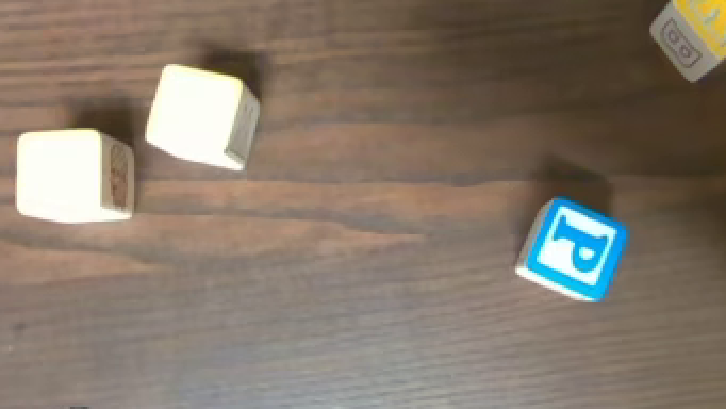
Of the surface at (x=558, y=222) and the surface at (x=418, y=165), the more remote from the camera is the surface at (x=418, y=165).
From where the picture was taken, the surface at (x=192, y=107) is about 26.1cm away.
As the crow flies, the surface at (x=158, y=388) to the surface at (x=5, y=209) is 9.5cm.
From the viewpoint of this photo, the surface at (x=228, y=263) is 28.3cm away.
